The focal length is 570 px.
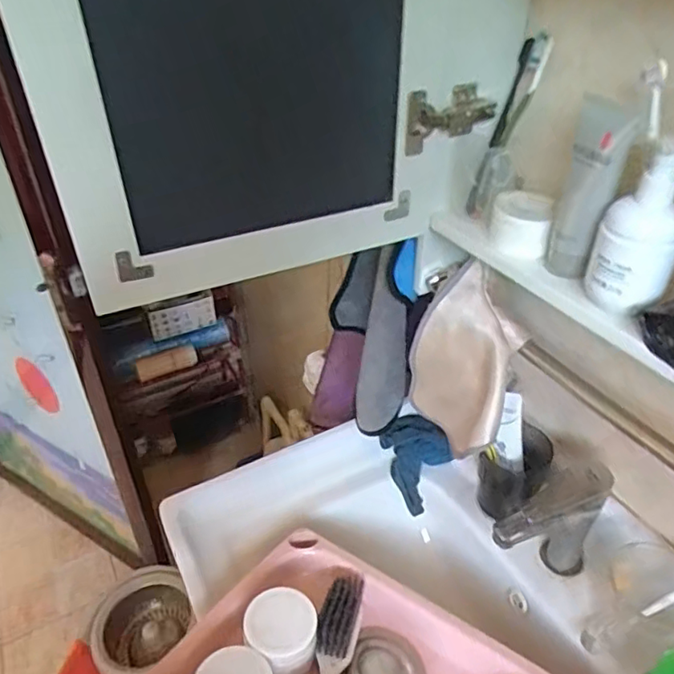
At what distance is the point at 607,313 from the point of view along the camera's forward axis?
1.519 ft

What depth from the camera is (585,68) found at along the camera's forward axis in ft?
1.761

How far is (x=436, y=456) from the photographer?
2.551 feet

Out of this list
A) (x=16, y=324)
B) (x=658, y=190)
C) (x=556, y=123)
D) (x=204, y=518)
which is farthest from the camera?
(x=16, y=324)

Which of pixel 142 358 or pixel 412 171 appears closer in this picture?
pixel 412 171

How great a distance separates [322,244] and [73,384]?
34.18 inches

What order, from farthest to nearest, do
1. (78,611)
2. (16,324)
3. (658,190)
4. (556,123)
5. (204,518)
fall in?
(78,611), (16,324), (204,518), (556,123), (658,190)

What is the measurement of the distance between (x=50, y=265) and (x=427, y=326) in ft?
2.175

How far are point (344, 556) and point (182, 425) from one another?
4.695 ft

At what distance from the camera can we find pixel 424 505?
0.780 metres

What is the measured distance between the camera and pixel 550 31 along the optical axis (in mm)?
536

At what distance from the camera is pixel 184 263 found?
1.698 ft

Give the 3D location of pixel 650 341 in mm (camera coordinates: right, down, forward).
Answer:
(239, 3, 435)

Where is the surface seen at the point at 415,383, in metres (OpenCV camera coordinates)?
(0.095, 0.057, 0.689)

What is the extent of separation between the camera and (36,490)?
1.672 meters

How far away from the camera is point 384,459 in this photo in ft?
2.631

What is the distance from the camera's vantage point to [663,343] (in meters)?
0.431

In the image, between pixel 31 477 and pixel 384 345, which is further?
pixel 31 477

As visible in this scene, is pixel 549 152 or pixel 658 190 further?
pixel 549 152

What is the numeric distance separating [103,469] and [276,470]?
0.774m

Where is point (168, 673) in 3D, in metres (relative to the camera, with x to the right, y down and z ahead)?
(-0.156, 0.311, 0.527)

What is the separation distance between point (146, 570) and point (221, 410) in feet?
2.378

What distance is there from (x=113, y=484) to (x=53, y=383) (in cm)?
29.8
